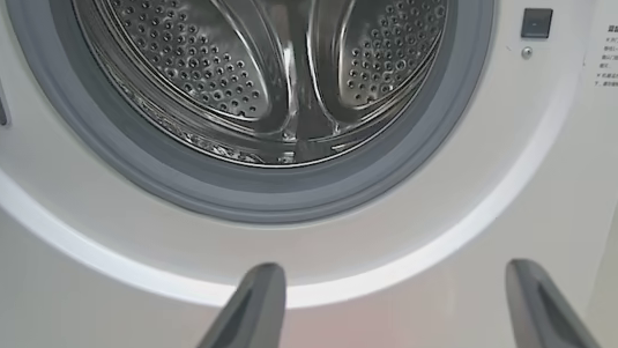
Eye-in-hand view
nearest pick (the spot at (x=4, y=297), the spot at (x=58, y=27)): the spot at (x=58, y=27)
the spot at (x=494, y=143) camera depth: 44 centimeters
depth reading for the spot at (x=320, y=206): 48 centimeters
